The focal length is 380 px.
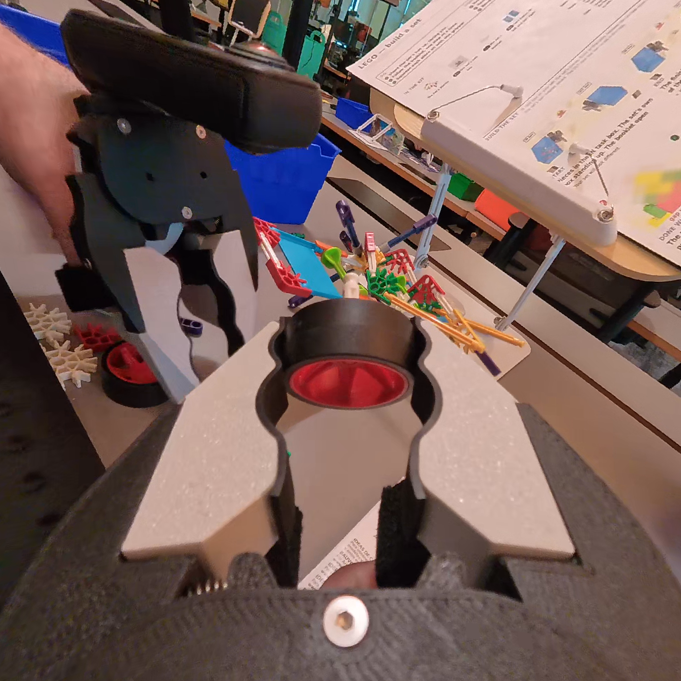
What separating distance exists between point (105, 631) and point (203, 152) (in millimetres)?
210

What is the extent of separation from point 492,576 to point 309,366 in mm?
74

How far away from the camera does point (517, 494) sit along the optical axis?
6.8cm

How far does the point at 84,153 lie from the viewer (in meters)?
0.17

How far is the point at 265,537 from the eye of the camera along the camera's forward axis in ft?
0.23

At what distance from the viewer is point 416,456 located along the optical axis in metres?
0.08

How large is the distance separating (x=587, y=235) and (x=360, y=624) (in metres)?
0.35

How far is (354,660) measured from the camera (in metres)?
0.04

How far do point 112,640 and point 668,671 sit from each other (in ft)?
0.23

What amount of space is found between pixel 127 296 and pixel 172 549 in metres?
0.15

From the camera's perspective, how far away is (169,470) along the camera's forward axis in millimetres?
74

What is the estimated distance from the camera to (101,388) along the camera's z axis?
23.2 cm

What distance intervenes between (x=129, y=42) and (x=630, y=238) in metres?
0.35

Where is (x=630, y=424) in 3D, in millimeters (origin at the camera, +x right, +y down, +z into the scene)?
(341, 100, 432)

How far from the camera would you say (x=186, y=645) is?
4.6cm

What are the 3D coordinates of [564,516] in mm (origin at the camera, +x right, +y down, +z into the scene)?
(40, 31, 64)

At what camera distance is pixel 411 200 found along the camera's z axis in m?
2.04

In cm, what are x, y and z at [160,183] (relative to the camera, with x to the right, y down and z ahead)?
(-8.5, -7.5, 18.9)
